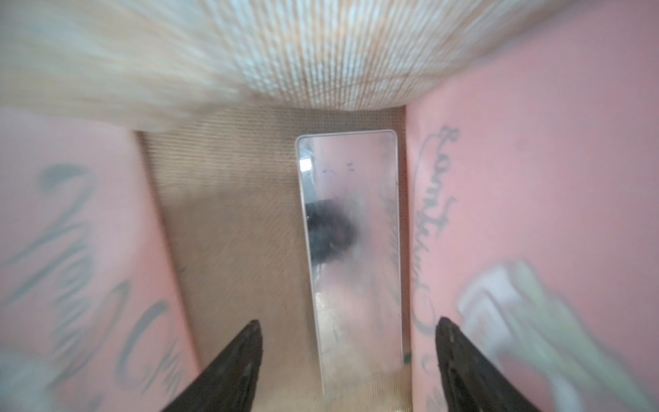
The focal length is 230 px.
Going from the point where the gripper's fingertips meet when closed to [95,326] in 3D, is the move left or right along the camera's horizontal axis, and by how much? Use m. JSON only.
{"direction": "left", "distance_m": 0.110}

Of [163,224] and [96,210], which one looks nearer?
[96,210]

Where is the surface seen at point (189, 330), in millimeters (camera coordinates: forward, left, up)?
(163, 107, -84)

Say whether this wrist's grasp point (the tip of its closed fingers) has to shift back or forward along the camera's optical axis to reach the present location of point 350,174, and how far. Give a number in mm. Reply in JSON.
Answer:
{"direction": "forward", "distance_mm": 65}

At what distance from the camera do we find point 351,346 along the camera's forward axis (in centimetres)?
18.7

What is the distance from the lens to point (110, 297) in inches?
4.32

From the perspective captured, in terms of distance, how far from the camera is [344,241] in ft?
0.555

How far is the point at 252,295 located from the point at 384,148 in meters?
0.135

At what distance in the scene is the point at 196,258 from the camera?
0.510 feet

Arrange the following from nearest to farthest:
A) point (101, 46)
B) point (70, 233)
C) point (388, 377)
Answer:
point (101, 46), point (70, 233), point (388, 377)

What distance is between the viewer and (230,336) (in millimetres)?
168

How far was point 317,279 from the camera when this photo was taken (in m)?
0.171

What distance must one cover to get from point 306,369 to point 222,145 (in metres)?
0.170

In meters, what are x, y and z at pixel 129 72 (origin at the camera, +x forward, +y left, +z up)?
(0.065, 0.060, 0.034)

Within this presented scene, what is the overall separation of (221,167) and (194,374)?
137 millimetres

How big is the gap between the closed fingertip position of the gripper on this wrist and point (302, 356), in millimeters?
111

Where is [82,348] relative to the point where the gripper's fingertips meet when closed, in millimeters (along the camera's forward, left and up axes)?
(2, 109, -7)

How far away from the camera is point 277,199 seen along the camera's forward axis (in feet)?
0.513

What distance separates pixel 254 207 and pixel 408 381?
0.190 meters

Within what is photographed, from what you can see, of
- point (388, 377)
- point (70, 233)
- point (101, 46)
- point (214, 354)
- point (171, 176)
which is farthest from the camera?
point (388, 377)

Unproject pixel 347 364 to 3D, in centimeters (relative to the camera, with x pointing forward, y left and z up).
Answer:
(18.9, -0.5, -12.4)

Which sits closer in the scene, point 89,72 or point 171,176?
point 89,72

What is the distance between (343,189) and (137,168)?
123mm

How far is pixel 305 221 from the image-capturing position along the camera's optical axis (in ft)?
0.530

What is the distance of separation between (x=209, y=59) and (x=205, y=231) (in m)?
0.118

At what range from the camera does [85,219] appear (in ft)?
0.334

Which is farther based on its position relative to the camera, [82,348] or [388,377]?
[388,377]
